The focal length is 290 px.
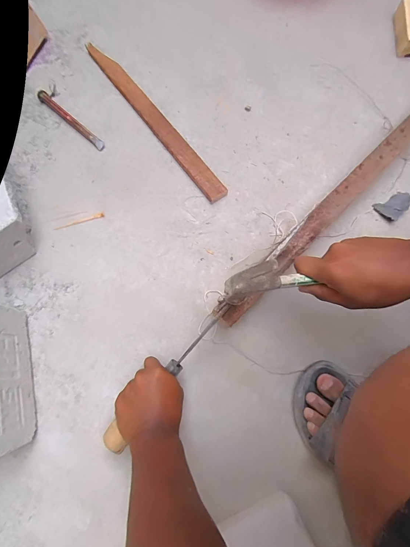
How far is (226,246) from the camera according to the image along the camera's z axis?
1.692 ft

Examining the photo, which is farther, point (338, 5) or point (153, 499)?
point (338, 5)

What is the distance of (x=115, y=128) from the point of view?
1.917 ft

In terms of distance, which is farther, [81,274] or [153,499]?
[81,274]

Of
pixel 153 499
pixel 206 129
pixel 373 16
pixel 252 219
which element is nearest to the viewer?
pixel 153 499

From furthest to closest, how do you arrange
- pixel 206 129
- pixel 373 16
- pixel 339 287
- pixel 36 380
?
pixel 373 16 > pixel 206 129 > pixel 36 380 > pixel 339 287

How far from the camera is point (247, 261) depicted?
509mm

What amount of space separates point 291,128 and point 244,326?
41.1 centimetres

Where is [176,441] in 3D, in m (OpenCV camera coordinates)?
(-0.033, 0.191, 0.328)

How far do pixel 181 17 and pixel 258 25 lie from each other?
0.18m

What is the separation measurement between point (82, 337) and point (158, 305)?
13.0cm

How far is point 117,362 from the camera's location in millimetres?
455

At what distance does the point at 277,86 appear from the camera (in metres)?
0.61

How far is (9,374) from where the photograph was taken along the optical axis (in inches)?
15.66

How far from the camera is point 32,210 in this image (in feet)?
1.72

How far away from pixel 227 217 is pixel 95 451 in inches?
16.85

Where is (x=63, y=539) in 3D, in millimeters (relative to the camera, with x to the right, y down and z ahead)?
(-189, 357, 386)

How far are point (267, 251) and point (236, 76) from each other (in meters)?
0.40

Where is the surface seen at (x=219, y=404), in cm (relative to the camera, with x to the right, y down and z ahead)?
(2.2, 19.8, 43.5)

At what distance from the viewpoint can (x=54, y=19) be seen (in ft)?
2.15

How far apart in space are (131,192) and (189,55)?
349 millimetres

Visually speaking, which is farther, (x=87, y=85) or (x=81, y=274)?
(x=87, y=85)

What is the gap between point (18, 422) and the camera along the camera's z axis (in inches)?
15.20
